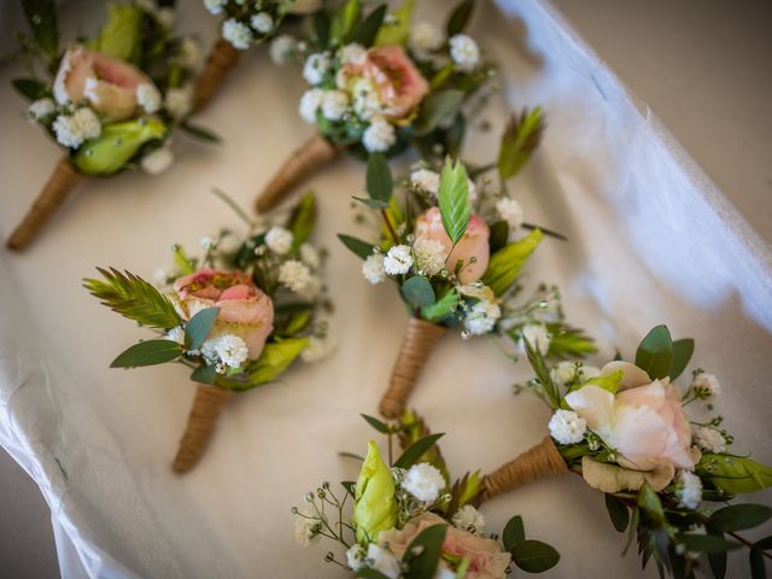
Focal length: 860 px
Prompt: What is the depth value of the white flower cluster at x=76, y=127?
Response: Approximately 15.1 inches.

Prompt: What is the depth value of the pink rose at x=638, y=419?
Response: Approximately 12.6 inches.

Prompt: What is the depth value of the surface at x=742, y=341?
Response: Approximately 14.3 inches.

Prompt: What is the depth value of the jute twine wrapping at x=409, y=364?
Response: Approximately 15.4 inches.

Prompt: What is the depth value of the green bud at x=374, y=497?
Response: Approximately 12.9 inches.

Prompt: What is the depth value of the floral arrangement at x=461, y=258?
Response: Approximately 13.9 inches.

